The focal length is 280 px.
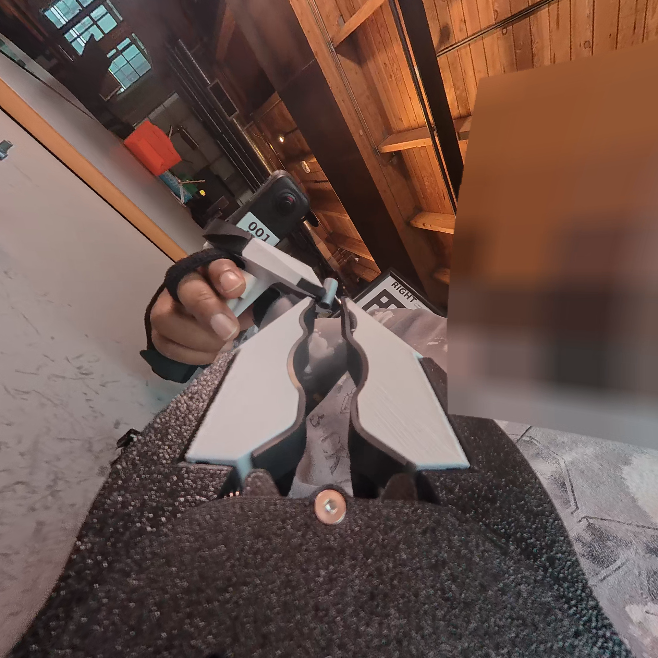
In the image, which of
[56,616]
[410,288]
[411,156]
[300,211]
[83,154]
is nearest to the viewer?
[56,616]

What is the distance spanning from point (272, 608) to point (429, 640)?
0.022 metres

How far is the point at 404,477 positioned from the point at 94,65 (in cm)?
395.2

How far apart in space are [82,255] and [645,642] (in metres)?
0.533

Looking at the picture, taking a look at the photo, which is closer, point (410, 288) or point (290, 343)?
point (290, 343)

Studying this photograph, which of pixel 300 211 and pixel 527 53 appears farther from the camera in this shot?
pixel 527 53

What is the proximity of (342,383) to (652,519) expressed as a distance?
0.284 meters

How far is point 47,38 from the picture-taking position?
9.031ft

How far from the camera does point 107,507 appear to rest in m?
0.055

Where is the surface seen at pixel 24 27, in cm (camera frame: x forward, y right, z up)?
(246.9, -272.3, 269.2)

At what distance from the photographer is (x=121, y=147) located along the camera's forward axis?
3.808 feet

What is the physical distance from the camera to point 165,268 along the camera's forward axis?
1.689 ft

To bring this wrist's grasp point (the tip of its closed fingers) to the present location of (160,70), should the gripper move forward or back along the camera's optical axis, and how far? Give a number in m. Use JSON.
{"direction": "forward", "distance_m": 3.976}

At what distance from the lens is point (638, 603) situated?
164 mm

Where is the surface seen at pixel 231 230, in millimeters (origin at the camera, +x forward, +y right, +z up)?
(183, -64, 66)

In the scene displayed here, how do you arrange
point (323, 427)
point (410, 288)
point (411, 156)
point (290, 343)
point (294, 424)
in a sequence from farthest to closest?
point (411, 156) → point (410, 288) → point (323, 427) → point (290, 343) → point (294, 424)

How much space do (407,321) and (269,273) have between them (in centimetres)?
27.8

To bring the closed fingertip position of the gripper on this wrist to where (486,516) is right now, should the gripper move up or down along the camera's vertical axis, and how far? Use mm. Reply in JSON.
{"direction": "down", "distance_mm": 51}

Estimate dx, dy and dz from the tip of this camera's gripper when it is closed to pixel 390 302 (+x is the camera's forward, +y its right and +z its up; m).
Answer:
(0.696, 0.189, 0.068)

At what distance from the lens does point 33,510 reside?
113mm

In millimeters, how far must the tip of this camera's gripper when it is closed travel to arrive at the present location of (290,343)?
57

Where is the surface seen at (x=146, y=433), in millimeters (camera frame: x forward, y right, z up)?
(69, -45, -26)

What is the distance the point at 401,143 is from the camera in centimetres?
347.6

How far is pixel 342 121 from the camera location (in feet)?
11.894

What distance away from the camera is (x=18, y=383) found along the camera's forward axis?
0.475 feet

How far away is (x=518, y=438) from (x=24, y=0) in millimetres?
4806

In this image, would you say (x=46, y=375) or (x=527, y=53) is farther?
(x=527, y=53)
